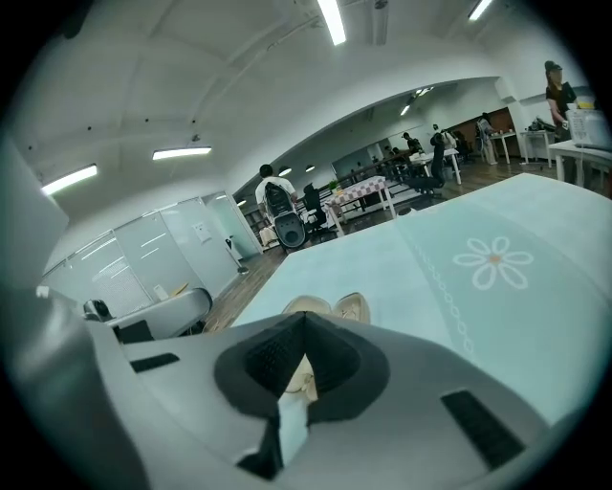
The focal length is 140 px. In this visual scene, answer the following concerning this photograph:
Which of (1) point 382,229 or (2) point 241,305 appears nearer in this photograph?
(1) point 382,229

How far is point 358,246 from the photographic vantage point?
451 millimetres

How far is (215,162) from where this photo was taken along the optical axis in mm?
3655

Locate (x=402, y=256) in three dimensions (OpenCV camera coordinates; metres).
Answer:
(0.227, 0.030, 0.302)

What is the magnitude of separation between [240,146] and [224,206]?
1740mm

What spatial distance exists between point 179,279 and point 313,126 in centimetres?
421.9

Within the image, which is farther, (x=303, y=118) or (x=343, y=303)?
(x=303, y=118)

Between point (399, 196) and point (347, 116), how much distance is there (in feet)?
6.51

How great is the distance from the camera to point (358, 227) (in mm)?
2579

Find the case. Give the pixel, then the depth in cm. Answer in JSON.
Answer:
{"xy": [338, 307], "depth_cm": 22.8}

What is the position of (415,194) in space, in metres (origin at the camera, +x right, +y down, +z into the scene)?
(2.148, -0.952, 2.342)

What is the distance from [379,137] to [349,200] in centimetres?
347.9

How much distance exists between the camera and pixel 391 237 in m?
0.39

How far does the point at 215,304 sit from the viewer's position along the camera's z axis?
2.49m

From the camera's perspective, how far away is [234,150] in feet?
10.89

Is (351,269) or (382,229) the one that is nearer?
(351,269)

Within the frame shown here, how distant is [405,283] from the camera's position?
9.09 inches

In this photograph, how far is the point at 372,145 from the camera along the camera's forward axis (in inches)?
148.68
